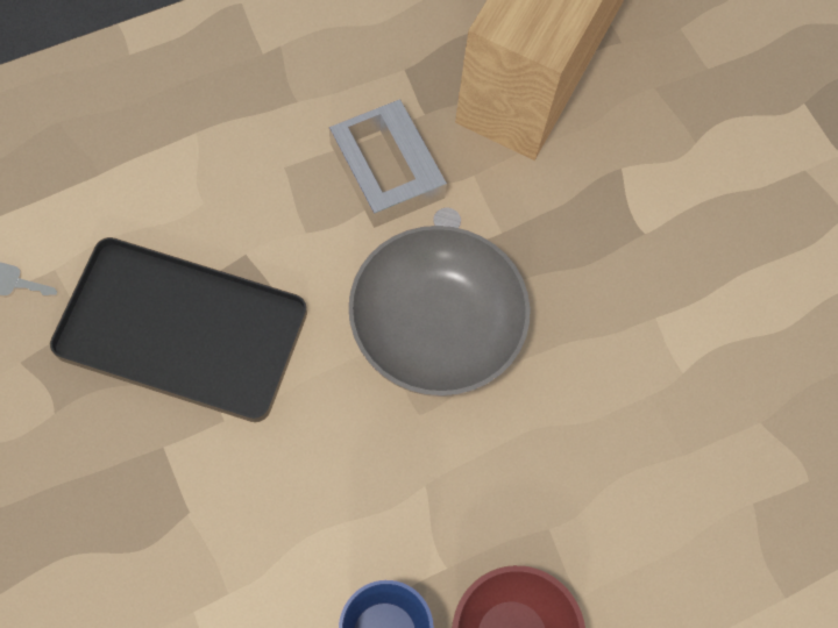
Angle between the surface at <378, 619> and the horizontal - 0 degrees
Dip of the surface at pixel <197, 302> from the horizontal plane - 0 degrees
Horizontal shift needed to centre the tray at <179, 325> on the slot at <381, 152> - 18.6 cm
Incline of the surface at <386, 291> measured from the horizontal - 33 degrees
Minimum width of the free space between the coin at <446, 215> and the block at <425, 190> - 0.7 cm
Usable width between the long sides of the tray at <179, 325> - 8.9 cm
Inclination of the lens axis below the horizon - 69 degrees
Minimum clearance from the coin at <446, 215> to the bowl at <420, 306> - 2.3 cm
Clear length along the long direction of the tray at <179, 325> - 15.1 cm
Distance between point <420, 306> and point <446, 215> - 7.4 cm
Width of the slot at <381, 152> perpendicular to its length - 2.6 cm
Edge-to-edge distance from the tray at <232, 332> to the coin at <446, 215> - 11.0 cm
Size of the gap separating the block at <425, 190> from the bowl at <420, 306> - 2.7 cm
